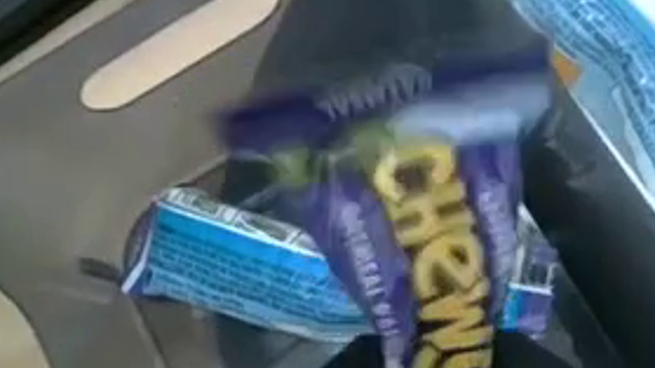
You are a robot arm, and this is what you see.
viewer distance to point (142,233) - 23.6 cm
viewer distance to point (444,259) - 9.7 cm
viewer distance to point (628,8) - 20.7 cm
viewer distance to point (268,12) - 20.1 cm
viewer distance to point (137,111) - 20.9 cm
